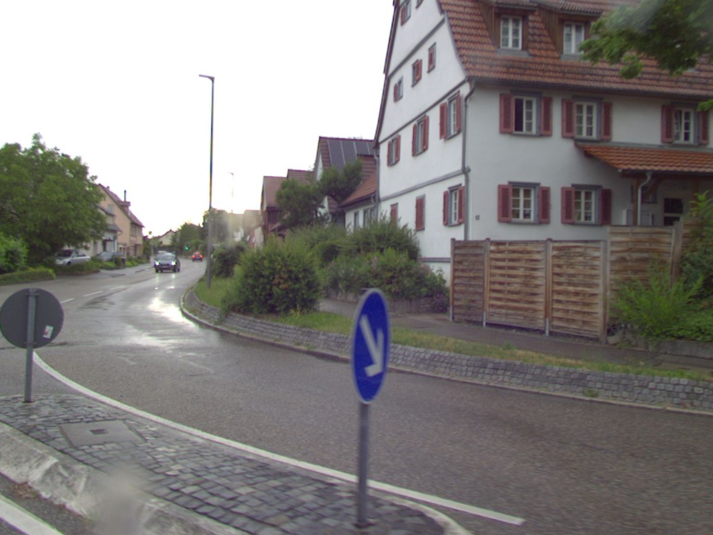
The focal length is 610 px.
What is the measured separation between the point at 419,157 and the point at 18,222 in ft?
112

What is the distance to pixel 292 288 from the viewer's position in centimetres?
1436

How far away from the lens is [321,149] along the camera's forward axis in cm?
3834

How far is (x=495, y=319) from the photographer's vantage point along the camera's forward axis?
542 inches

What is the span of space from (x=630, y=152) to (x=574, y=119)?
170 centimetres

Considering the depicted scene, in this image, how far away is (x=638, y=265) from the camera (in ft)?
38.1

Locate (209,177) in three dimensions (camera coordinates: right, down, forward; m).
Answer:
(-5.68, -3.38, 23.42)

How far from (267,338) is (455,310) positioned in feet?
17.5

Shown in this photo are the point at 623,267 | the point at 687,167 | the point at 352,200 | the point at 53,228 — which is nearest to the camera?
the point at 623,267

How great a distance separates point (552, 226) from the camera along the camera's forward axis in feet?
56.3

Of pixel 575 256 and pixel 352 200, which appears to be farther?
pixel 352 200

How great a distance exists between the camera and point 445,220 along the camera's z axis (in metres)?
18.2

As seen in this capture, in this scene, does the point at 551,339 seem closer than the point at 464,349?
No

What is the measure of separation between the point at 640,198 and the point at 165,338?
1208 centimetres

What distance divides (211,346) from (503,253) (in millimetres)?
6546

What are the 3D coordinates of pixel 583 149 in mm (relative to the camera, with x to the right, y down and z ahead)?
(6198, -3147, 17133)

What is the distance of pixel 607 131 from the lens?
17.5 meters

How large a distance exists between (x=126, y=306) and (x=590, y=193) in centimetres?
1593

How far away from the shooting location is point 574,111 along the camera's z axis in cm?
1722

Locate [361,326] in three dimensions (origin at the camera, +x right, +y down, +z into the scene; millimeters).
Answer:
(92, 1205, 12910)

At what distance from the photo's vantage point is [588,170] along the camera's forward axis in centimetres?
1750

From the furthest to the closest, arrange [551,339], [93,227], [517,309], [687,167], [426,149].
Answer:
[93,227]
[426,149]
[687,167]
[517,309]
[551,339]

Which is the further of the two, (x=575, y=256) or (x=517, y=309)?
(x=517, y=309)
